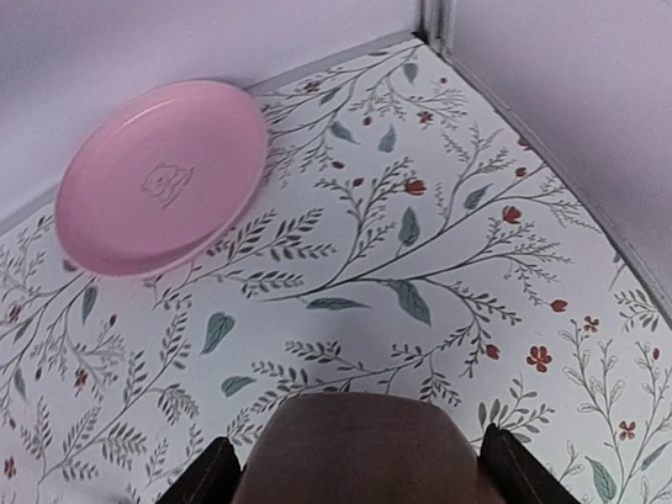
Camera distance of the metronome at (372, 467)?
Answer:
I'd say 3.1 inches.
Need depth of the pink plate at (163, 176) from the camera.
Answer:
The depth is 13.1 inches.
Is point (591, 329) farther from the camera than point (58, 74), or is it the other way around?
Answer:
The farther one is point (58, 74).
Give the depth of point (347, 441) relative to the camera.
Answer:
The depth is 3.5 inches.
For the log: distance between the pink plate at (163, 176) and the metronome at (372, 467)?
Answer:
I get 12.5 inches.
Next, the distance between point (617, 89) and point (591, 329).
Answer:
Just about 7.0 inches.
